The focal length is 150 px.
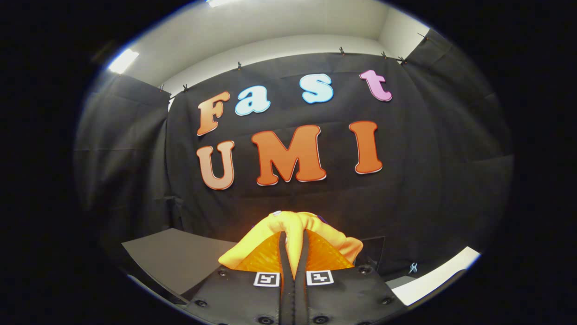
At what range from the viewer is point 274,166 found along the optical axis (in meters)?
0.792

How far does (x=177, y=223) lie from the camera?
79.4cm

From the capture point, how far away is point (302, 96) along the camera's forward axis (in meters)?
0.810

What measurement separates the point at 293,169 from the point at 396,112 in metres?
0.777

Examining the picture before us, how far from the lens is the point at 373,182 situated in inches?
28.04

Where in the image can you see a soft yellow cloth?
[294,225]

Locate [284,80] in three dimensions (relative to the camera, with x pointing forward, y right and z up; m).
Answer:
(0.846, -0.033, 0.618)

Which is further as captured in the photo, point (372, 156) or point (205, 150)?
point (205, 150)

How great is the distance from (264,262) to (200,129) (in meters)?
1.072

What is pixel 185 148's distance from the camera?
2.920ft

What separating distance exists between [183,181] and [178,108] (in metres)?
0.713

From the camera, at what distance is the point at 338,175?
741 mm

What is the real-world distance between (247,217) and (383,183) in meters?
0.813

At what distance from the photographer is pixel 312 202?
754 mm

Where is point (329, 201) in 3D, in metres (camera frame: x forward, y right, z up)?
(0.741, 0.216, -0.235)

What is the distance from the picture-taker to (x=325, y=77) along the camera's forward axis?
0.803 m

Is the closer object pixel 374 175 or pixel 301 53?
pixel 374 175
